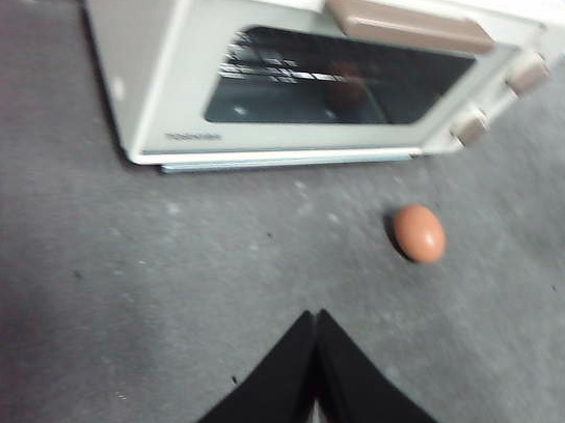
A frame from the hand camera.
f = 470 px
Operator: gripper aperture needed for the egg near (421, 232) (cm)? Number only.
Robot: 4.8
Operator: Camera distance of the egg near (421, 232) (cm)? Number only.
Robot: 44.1
